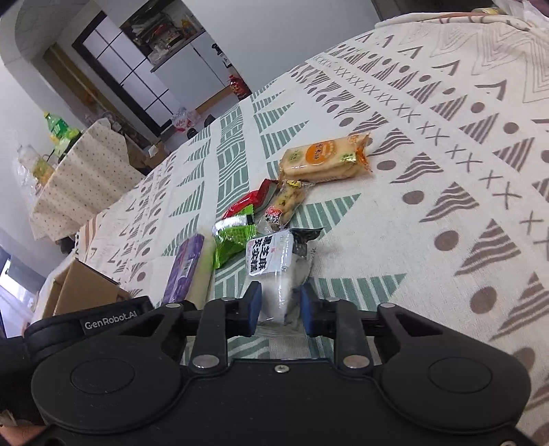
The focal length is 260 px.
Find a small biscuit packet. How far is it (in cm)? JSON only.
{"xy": [287, 202], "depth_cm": 22.4}
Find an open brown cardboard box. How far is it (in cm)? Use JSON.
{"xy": [82, 292], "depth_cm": 23.2}
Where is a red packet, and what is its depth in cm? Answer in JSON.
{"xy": [249, 200], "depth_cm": 24.4}
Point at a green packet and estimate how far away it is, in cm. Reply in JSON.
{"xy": [233, 237], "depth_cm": 22.6}
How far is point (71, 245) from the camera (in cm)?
110.9
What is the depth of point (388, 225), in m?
0.170
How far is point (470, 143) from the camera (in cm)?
16.5
